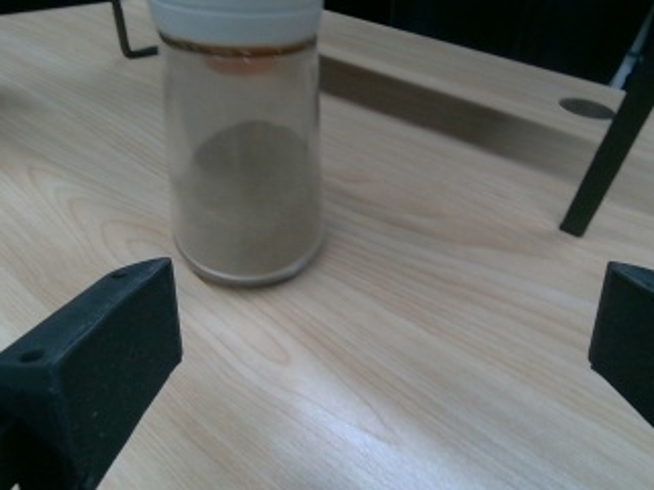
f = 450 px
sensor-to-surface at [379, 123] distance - 0.268 m.
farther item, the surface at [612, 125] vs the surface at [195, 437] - The surface at [612, 125].
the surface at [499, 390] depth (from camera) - 0.135 m.
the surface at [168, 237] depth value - 0.178 m.
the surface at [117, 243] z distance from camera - 0.173 m.
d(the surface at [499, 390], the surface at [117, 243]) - 0.146 m.
